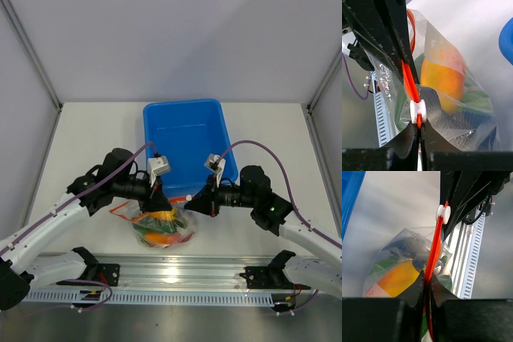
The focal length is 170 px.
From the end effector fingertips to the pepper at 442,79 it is eight centimetres.
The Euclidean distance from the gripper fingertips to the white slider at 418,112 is two centimetres.
